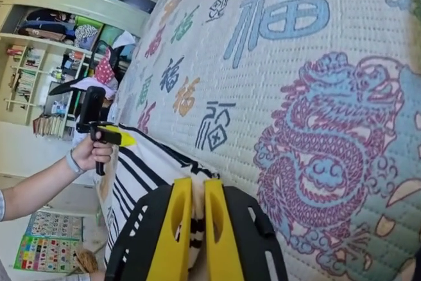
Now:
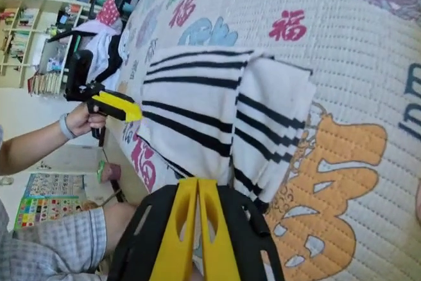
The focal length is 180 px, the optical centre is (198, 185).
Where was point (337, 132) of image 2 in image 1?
out of view
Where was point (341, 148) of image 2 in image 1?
out of view
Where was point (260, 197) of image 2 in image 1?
out of view
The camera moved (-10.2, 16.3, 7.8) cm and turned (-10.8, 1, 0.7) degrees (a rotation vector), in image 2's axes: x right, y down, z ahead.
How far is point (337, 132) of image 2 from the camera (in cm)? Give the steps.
In image 1: out of view, so can't triangulate
Depth ≈ 11.4 cm
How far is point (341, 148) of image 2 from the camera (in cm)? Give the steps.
In image 1: out of view, so can't triangulate
Depth ≈ 11.2 cm
